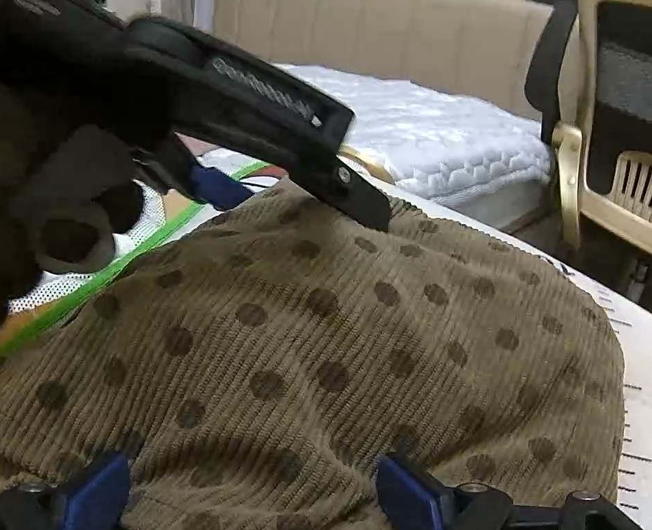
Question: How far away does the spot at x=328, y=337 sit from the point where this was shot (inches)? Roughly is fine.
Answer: Approximately 6 inches.

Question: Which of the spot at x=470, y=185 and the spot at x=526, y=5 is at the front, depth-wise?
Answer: The spot at x=470, y=185, it seems.

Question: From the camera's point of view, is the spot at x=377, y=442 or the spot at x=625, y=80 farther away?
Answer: Farther: the spot at x=625, y=80

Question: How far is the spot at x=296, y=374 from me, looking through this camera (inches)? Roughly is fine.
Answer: Roughly 5 inches.

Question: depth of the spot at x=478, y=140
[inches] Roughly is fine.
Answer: 31 inches.

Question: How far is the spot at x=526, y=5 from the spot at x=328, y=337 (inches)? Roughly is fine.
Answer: ~54 inches

